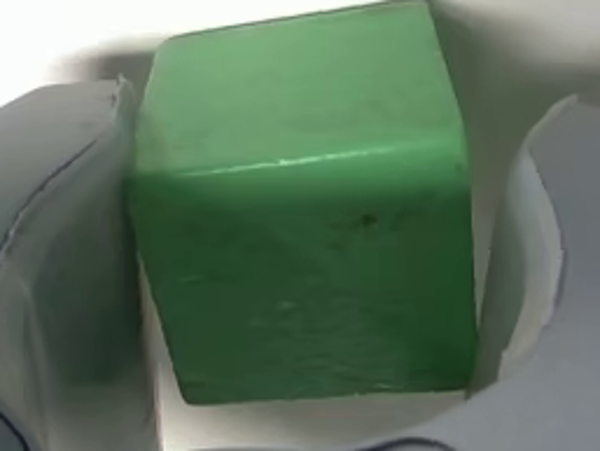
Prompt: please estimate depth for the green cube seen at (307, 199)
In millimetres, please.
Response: 108

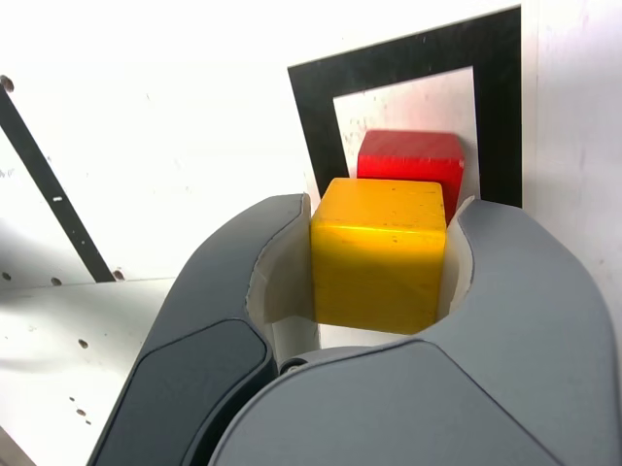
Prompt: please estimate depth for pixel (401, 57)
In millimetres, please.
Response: 163

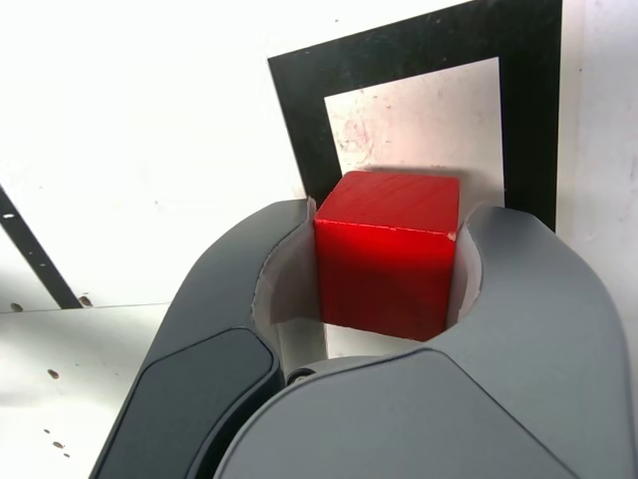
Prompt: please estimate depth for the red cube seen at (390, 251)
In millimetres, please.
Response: 106

